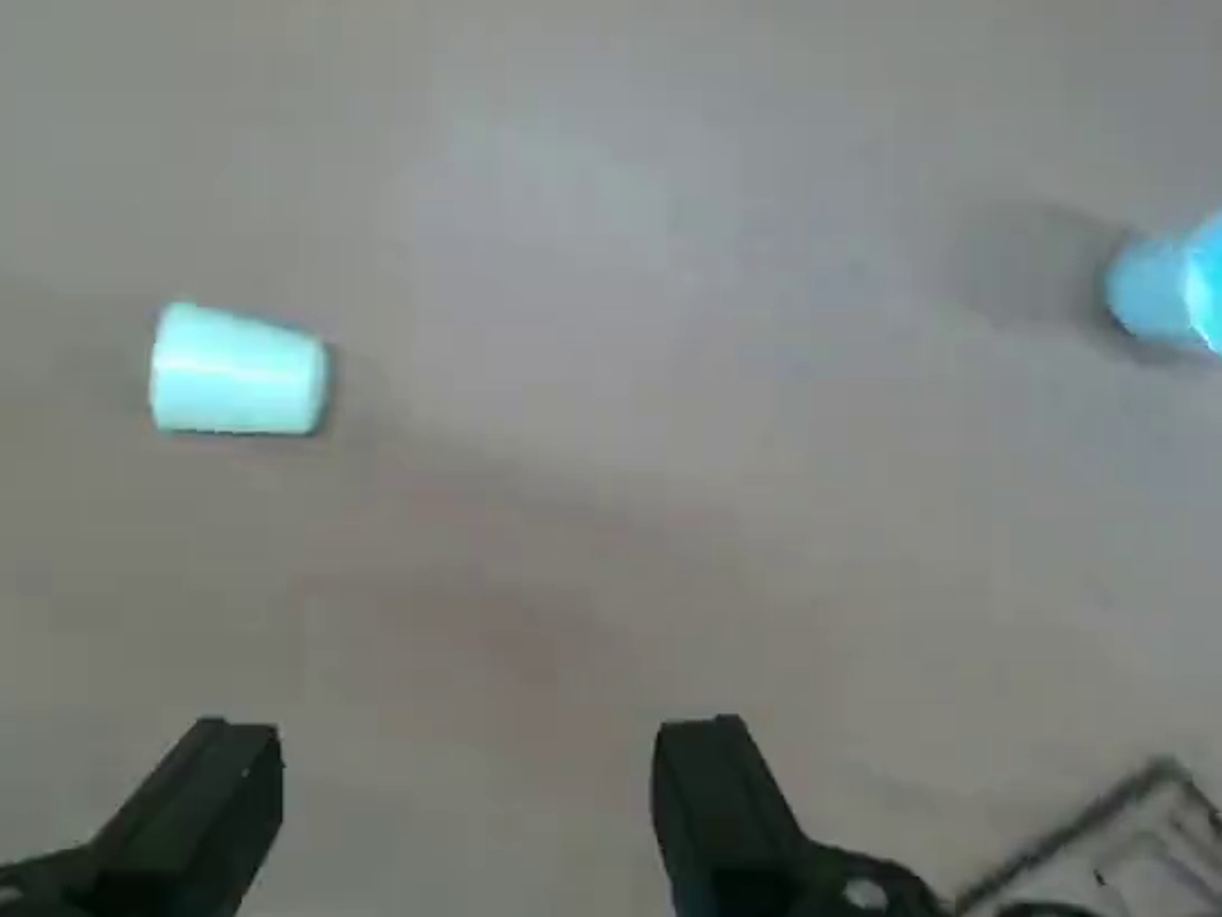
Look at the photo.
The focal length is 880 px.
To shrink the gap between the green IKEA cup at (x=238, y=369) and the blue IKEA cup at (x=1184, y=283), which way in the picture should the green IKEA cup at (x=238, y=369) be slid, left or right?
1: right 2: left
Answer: 1
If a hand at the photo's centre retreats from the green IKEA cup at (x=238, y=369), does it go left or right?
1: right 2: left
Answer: 1
